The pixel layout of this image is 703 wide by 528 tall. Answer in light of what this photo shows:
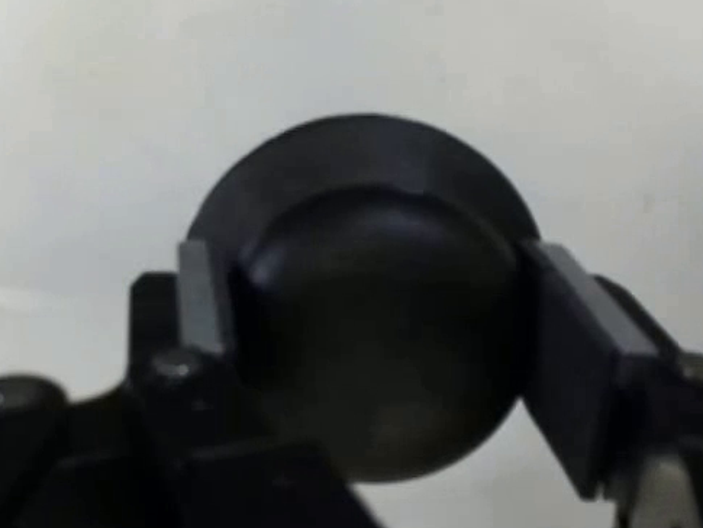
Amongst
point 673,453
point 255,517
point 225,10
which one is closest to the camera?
point 255,517

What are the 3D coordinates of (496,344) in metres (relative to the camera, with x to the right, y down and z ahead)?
(0.020, 0.011, 0.160)

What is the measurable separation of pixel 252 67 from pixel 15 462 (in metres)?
0.247

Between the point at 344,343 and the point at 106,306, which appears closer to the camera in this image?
the point at 344,343

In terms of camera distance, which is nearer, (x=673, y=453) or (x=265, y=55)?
(x=673, y=453)

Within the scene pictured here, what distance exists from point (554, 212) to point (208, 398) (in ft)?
0.777

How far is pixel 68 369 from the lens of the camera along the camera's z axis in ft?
1.139

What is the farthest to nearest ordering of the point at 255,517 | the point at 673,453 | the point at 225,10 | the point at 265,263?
the point at 225,10 > the point at 265,263 > the point at 673,453 > the point at 255,517

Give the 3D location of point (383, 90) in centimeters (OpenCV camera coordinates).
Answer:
(1.0, -5.5, 33.8)

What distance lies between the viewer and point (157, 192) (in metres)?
0.341

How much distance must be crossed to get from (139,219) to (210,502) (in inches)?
9.93

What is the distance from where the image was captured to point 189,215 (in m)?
0.342

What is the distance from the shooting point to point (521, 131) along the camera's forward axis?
0.339 meters

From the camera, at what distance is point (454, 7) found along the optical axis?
33.5cm

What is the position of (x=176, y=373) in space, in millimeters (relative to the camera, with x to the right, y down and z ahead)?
(-21, 13, 124)

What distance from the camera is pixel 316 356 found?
6.09 inches

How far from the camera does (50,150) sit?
1.114 feet

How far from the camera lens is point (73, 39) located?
33.6 centimetres

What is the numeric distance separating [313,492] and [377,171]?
71 millimetres

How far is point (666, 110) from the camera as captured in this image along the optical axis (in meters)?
0.338

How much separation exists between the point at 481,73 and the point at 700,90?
0.063m

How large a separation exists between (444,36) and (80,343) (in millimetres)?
153

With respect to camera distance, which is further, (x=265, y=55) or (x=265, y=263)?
(x=265, y=55)
